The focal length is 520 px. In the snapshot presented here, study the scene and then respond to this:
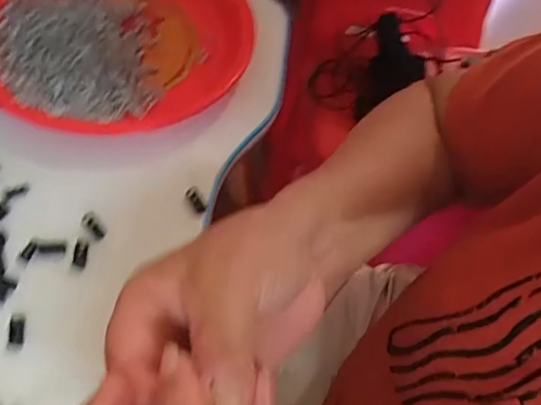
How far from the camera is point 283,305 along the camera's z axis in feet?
0.696

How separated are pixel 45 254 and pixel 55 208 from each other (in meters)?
0.035

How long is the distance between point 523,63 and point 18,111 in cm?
33.8

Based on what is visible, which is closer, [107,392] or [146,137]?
[107,392]

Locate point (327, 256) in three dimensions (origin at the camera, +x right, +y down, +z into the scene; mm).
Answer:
(27, 27, 251)

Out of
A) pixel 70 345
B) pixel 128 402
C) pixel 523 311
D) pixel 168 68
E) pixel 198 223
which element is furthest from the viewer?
pixel 168 68

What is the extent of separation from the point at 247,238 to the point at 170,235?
0.524 feet

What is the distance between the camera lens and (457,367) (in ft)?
0.875

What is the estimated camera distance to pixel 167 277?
0.681ft

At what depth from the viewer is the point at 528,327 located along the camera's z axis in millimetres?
236

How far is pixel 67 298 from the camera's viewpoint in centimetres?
32.8

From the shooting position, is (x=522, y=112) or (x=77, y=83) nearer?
(x=522, y=112)

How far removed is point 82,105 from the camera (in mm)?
396

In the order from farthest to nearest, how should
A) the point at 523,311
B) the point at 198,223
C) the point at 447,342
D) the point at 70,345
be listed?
the point at 198,223
the point at 70,345
the point at 447,342
the point at 523,311

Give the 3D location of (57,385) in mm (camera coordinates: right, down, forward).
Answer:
(-126, 109, 303)

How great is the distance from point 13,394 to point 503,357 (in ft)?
0.880

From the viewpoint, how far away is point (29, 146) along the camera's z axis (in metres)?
0.377

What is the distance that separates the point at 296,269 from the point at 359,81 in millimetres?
548

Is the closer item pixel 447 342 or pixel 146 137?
pixel 447 342

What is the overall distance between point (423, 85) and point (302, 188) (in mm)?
151

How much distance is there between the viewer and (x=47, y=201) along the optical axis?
1.189 ft

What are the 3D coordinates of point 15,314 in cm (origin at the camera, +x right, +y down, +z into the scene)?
(-15.9, 7.0, 32.0)

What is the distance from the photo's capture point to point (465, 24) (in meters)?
1.139
